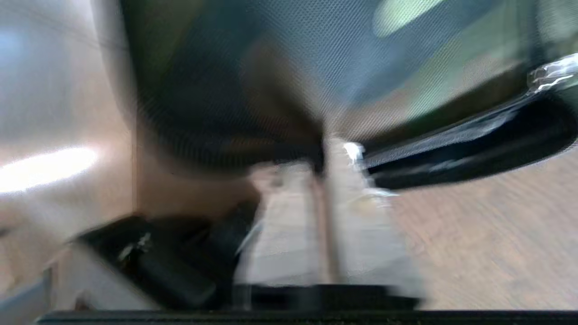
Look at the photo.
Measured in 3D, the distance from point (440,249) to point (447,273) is 0.037 m.
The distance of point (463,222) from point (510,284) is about 0.094 m.
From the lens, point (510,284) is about 0.356 m away.
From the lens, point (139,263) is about 0.305 m away.
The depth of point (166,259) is 0.314 m.
